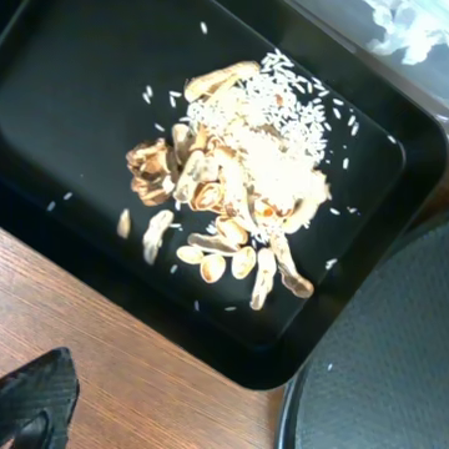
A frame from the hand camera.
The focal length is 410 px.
L/R offset to the shallow black bin @ <0, 137> from the tips in cm? Use signs: + is right.
=> -17.2
What is the depth gap between the gripper fingertips and the shallow black bin @ <0, 137>, along the approach direction only in cm?
=> 17.9
Based on the hand-eye camera, up or down to aim at the shallow black bin @ <0, 137>?
=> up
